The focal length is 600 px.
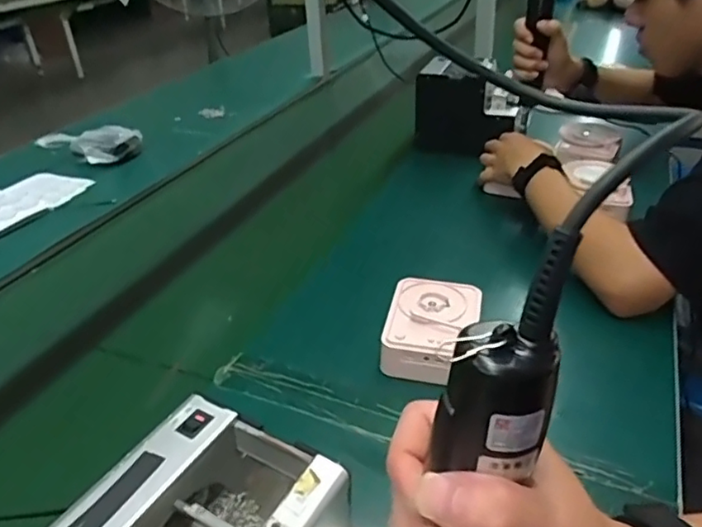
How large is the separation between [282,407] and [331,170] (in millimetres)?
834

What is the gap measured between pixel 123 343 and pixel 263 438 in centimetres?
90.3

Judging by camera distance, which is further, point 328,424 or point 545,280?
point 328,424

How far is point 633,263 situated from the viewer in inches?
25.97

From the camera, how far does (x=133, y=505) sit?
336 millimetres

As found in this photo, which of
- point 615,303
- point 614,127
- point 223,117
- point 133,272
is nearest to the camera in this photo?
point 615,303

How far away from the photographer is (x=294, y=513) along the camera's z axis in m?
0.330

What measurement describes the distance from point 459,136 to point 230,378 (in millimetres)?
679

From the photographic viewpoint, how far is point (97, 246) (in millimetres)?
1147

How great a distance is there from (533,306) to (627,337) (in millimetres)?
520

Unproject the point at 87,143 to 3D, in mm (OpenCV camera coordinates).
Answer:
(-512, -234, 1167)

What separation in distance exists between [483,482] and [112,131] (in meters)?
1.142

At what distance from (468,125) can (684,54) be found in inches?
15.19

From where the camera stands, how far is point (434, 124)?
1110 mm

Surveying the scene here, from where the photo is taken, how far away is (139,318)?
48.01 inches

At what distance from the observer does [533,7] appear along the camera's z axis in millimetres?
874

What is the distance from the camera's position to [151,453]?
36.3 centimetres

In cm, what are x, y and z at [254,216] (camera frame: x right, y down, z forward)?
(-20.6, -10.0, 128.4)

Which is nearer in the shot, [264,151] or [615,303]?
[615,303]

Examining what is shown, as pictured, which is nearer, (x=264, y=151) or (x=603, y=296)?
(x=603, y=296)

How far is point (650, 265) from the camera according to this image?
0.656 metres

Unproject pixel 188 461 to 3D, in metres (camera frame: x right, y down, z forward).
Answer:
(-0.097, 0.119, 0.360)

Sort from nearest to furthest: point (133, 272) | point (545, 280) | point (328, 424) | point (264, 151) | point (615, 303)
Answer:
1. point (545, 280)
2. point (328, 424)
3. point (615, 303)
4. point (133, 272)
5. point (264, 151)
